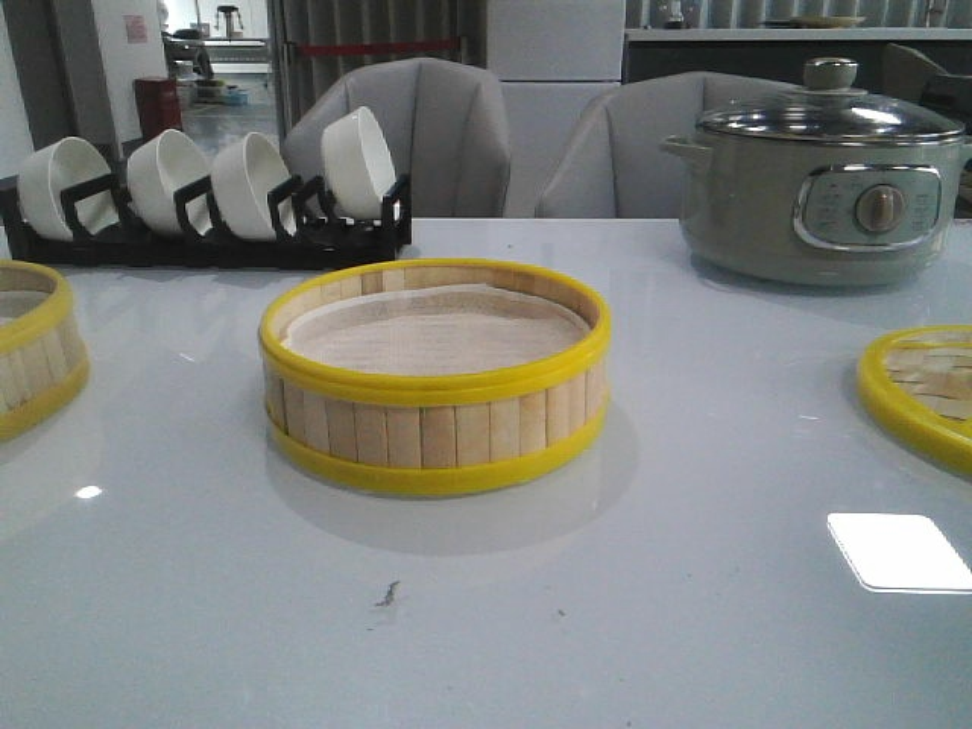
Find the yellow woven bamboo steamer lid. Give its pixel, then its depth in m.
(918, 381), 0.471 m
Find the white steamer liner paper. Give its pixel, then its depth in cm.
(430, 330), 54.6 cm
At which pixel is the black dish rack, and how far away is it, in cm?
(299, 237), 75.5 cm
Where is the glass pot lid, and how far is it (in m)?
(829, 105), 0.698 m
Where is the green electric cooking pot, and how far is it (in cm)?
(867, 210), 62.4 cm
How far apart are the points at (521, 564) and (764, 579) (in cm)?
11.2
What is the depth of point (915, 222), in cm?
63.7
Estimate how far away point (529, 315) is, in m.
0.555
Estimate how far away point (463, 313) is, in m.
0.572
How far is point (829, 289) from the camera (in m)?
0.680
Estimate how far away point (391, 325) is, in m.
0.548
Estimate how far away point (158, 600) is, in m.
0.334
